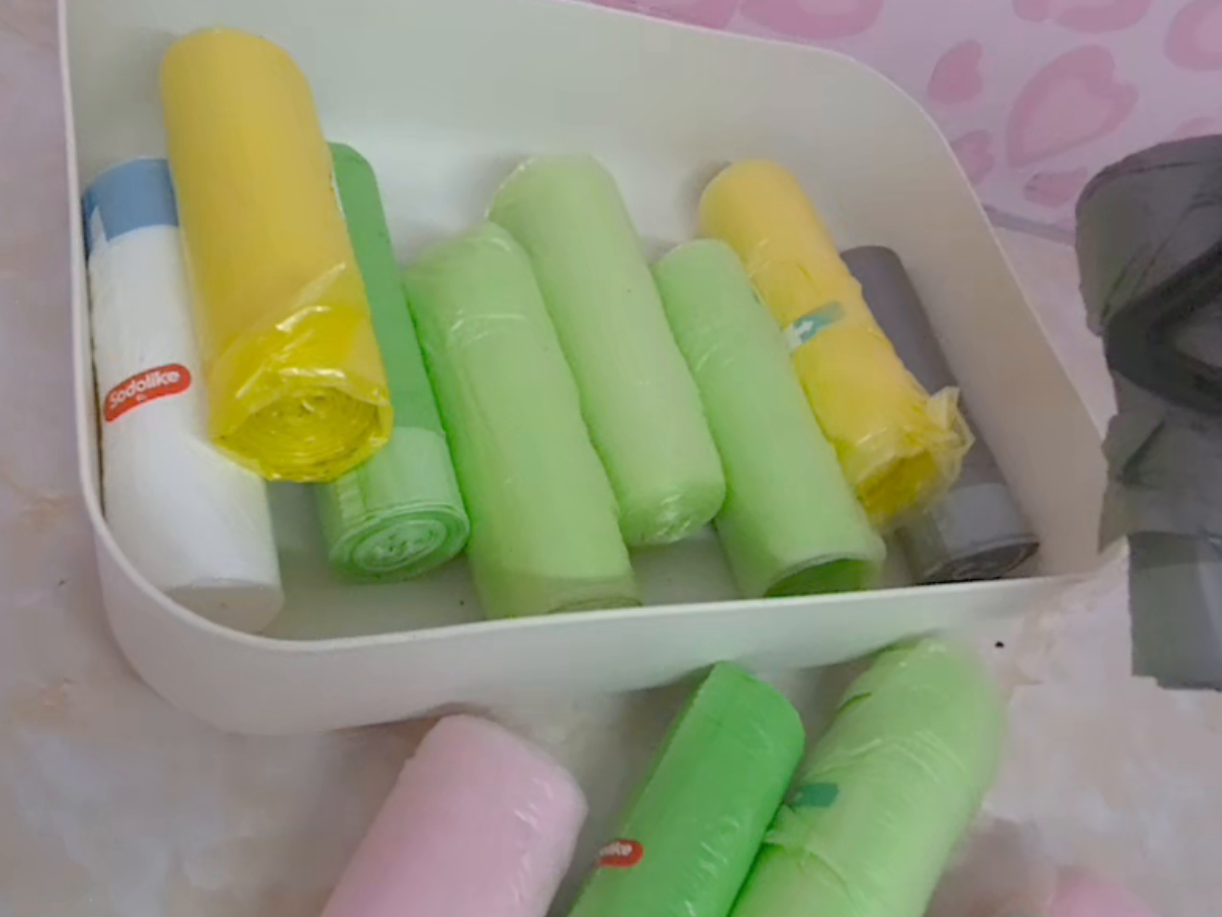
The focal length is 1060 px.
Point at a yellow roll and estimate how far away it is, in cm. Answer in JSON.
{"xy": [297, 378], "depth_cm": 27.9}
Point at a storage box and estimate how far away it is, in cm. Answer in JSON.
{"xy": [467, 75], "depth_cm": 42.7}
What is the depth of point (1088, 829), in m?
0.411
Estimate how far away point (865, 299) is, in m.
0.441
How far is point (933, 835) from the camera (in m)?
0.325
